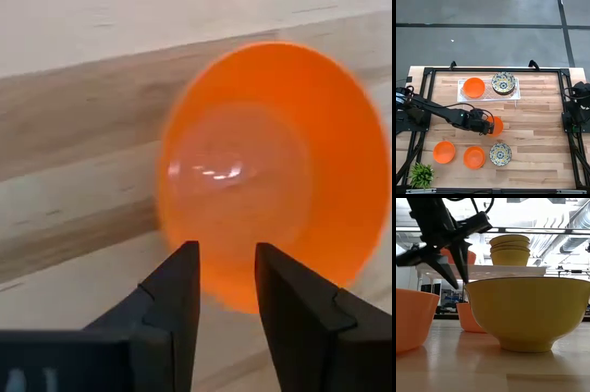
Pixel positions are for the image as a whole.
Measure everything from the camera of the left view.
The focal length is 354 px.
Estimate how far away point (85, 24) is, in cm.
16.7
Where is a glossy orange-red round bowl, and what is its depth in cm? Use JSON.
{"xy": [273, 173], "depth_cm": 20.3}
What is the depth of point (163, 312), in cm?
6.3
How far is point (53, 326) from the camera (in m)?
0.17
